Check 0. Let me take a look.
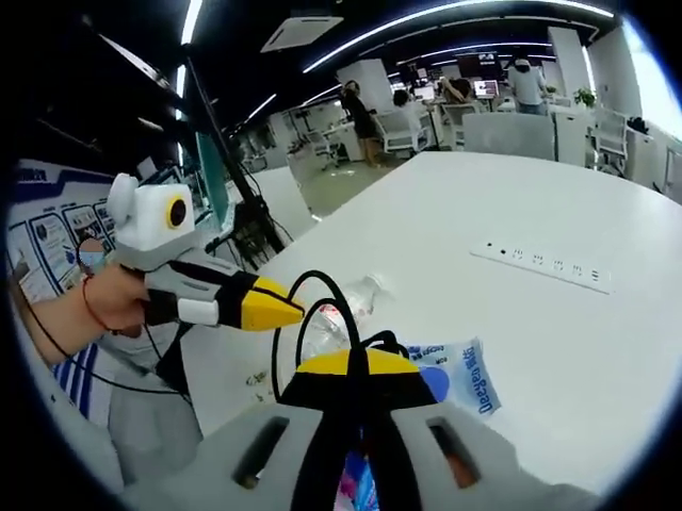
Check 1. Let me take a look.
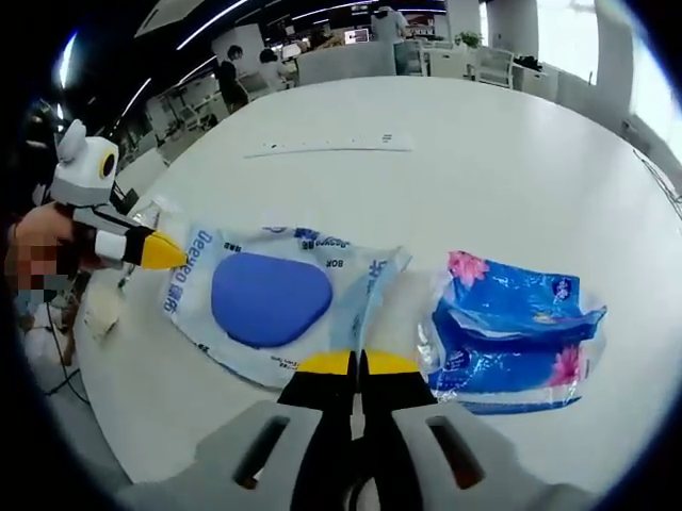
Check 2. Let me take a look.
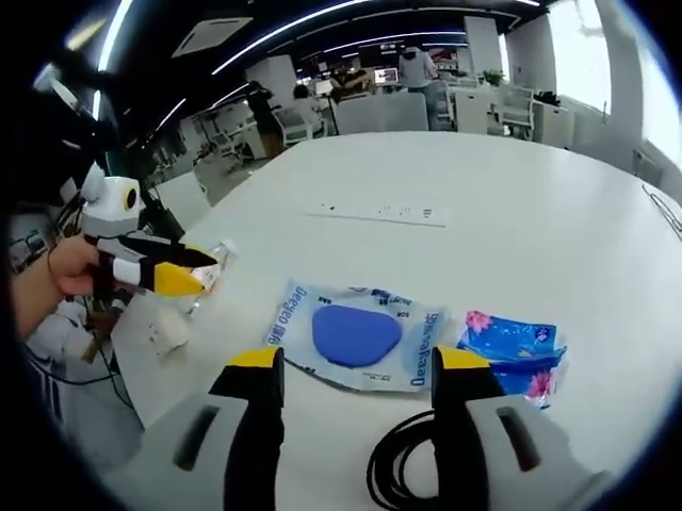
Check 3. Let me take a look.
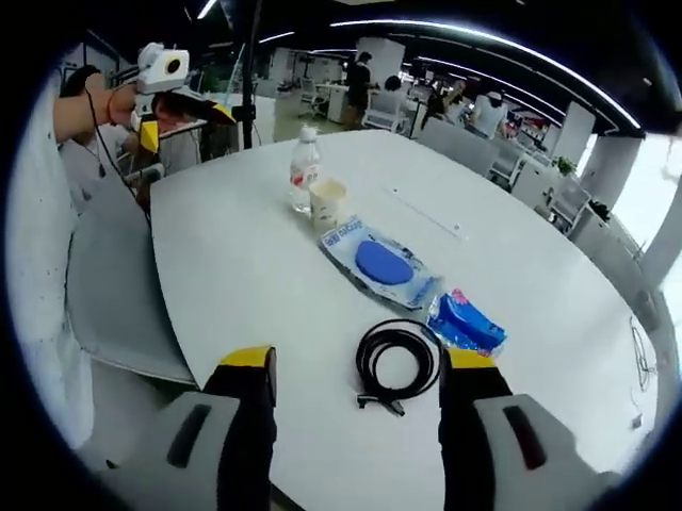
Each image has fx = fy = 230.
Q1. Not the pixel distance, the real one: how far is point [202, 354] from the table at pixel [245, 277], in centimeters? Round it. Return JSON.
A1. {"value_cm": 14}

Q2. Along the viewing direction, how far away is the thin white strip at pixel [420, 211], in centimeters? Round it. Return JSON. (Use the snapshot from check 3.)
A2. {"value_cm": 55}

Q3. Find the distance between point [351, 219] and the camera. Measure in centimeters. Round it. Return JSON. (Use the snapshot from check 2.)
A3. {"value_cm": 43}

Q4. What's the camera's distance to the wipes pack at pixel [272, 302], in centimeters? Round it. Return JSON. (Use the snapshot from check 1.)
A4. {"value_cm": 15}

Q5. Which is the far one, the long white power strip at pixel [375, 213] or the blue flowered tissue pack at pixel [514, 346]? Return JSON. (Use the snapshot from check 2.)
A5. {"value": "long white power strip"}

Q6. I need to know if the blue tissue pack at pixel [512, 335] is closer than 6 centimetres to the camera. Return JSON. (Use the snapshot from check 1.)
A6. {"value": false}

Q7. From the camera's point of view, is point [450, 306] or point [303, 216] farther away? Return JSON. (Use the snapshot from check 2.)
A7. {"value": "point [303, 216]"}

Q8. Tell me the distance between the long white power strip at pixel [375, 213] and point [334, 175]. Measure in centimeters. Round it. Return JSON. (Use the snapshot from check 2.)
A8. {"value_cm": 25}

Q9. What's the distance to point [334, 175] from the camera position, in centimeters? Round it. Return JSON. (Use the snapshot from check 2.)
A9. {"value_cm": 61}

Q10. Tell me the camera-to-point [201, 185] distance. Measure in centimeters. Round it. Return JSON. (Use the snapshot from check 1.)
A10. {"value_cm": 33}

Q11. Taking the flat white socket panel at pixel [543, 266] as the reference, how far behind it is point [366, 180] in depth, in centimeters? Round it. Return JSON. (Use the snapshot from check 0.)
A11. {"value_cm": 294}

